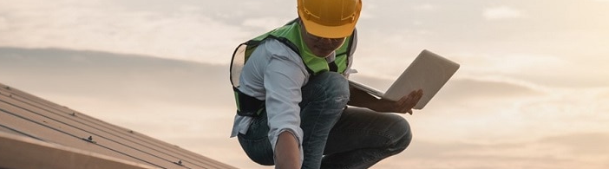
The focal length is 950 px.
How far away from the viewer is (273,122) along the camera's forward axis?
4.18 meters

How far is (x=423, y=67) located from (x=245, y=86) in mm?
936

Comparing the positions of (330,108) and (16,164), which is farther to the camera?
(330,108)

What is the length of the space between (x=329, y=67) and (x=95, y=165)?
1.56 metres

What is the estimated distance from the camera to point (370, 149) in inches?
209

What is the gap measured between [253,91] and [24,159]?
1.70 metres

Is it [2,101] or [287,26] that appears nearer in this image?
[287,26]

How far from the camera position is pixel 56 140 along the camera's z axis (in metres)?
5.26

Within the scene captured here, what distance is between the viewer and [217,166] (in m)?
9.08

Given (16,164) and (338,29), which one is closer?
(16,164)

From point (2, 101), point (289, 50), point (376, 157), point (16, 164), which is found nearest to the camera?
point (16, 164)

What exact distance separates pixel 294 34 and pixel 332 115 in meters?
0.44

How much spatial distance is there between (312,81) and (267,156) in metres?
0.48

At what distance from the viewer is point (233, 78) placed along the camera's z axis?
16.3ft

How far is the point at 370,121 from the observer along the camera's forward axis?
17.1ft

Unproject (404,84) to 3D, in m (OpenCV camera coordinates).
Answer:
(0.53, 0.00, 5.02)

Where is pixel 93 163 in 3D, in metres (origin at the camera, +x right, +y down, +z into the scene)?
(-0.78, 0.29, 3.56)

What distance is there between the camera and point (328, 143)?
5267 millimetres

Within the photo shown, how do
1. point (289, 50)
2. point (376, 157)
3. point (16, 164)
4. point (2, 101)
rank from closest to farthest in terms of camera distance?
1. point (16, 164)
2. point (289, 50)
3. point (376, 157)
4. point (2, 101)

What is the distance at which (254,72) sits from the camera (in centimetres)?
470

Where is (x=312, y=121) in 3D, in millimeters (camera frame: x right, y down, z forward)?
(41, 183, 4667)

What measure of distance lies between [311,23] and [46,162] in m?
1.68

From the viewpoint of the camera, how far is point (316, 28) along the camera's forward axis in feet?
15.0
